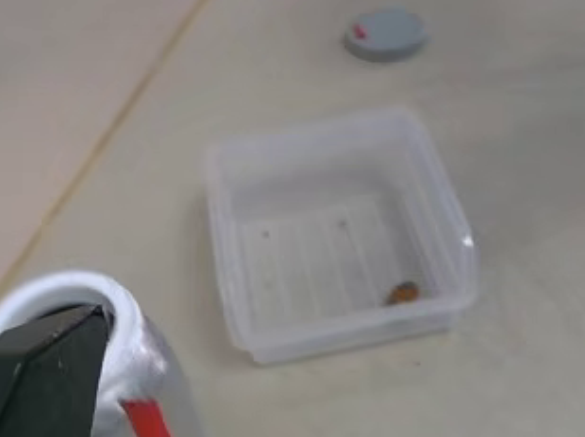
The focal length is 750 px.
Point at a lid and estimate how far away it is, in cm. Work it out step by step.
Position in the image: (383, 33)
Opposite edges: (343, 39), (424, 31)
Span in pixels = √((424 − 343)² + (39 − 31)²) = 81 px
True span ≈ 4.7 cm
Depth = focal length × true span ÷ span in pixels = 750 × 4.7 ÷ 81 = 43.5 cm
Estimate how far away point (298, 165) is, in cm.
36.0
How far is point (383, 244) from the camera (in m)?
0.324
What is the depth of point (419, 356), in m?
0.287
